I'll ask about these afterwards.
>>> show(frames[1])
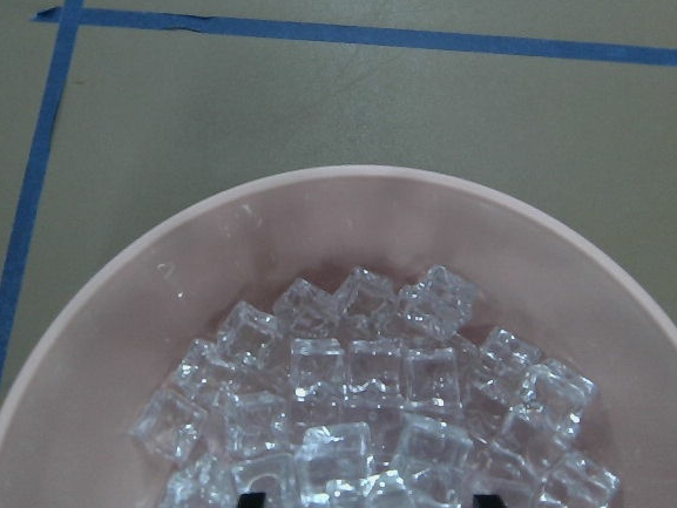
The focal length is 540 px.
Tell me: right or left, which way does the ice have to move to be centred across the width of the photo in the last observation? right
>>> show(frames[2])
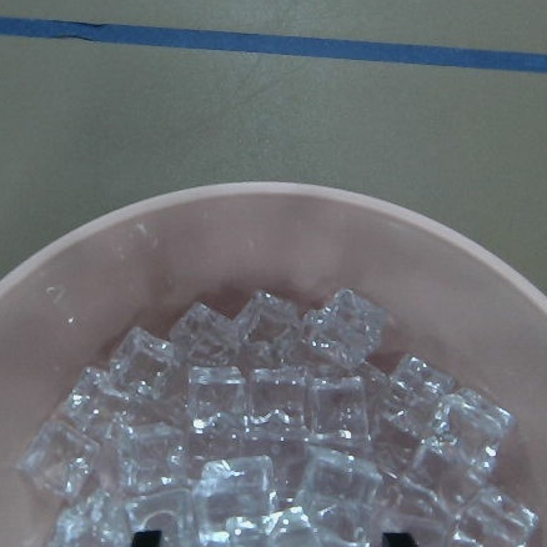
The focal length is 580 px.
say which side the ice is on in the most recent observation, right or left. left
